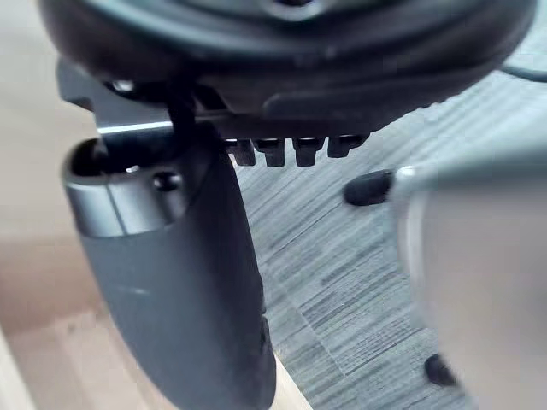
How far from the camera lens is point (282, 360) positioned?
25.04 inches

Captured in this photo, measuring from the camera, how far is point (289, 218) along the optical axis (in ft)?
2.07

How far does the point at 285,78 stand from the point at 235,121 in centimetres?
2.2

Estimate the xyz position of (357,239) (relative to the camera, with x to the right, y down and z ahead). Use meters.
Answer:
(0.181, 0.073, 0.587)

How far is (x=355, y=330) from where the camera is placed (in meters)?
0.59

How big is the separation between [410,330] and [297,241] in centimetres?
31.0

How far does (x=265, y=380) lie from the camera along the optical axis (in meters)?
0.08

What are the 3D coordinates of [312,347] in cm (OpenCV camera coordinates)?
(8.2, 33.3, 61.6)

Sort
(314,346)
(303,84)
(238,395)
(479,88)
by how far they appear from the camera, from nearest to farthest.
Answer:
(303,84), (238,395), (479,88), (314,346)

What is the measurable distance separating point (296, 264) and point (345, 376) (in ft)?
0.91

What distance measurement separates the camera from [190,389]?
0.213 ft

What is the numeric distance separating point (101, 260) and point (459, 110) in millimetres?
655

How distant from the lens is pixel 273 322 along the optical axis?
25.29 inches

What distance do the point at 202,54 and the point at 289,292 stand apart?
2.083 ft

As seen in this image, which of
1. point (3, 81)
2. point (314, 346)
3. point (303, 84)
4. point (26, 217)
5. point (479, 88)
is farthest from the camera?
point (314, 346)

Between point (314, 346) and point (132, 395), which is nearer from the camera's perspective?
point (132, 395)

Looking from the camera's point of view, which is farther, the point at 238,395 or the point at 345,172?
the point at 345,172

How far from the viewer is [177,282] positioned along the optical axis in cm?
5.2

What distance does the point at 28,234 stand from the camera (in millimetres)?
348

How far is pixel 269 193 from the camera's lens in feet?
2.12

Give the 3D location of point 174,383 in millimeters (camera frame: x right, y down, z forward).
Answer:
(-26, 44, 64)

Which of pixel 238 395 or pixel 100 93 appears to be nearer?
pixel 100 93

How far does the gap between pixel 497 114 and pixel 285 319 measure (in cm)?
63.2
